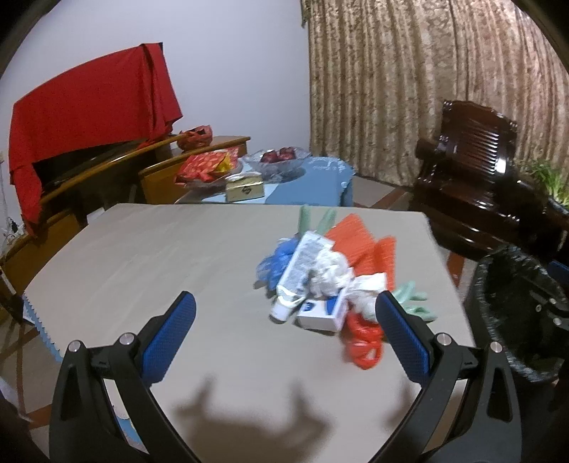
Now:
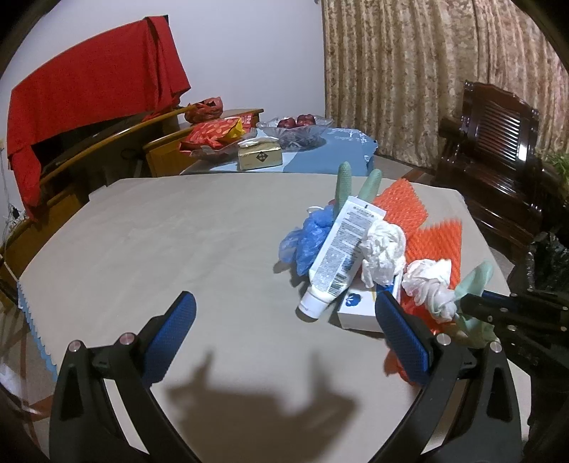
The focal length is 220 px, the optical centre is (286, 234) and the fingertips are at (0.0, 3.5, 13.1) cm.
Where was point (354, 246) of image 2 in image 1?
[309, 268]
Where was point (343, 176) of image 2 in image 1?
[303, 215]
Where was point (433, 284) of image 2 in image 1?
[368, 295]
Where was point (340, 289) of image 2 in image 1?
[300, 299]
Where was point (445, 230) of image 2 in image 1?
[383, 253]
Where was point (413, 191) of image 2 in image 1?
[362, 223]
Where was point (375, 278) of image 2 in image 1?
[323, 290]
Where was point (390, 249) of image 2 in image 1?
[332, 269]
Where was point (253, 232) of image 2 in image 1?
[237, 257]
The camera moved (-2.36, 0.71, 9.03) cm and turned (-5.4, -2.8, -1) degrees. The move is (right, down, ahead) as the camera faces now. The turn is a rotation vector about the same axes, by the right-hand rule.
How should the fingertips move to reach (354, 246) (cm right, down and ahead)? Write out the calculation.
Same point in image 1: (309, 268)
Lens distortion: small
Corrected for the turn = (309, 268) rotated by (5.4, 2.8, 1) degrees = (319, 248)
Shift in x = 319 - 354 = -35 px
Pixels from centre = 319 - 286 = 33 px
Depth = (focal length * move right - pixels from centre * move ahead) / shift = (220 * (-2.36) - 33 * 9.03) / (-35) = (-519.2 - 297.99) / (-35) = -817.19 / (-35) = 23.3 cm
Right of the camera ~ 7.4 cm
Down from the camera ~ 1.3 cm
Offset = (right, down, depth) - fingertips = (7.4, 1.3, 23.3) - (0.0, 3.5, 13.1) = (7.4, -2.2, 10.2) cm
Would the fingertips close on that exact spot? no
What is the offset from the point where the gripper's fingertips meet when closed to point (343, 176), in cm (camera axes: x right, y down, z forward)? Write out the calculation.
Same point in image 1: (303, 215)
Lens distortion: too large to triangulate
Estimated depth ~ 25.0 cm
Right of the camera ~ 6.8 cm
Down from the camera ~ -6.9 cm
Offset = (right, down, depth) - fingertips = (6.8, -6.9, 25.0) - (0.0, 3.5, 13.1) = (6.8, -10.4, 11.9) cm
Would the fingertips close on that exact spot? no
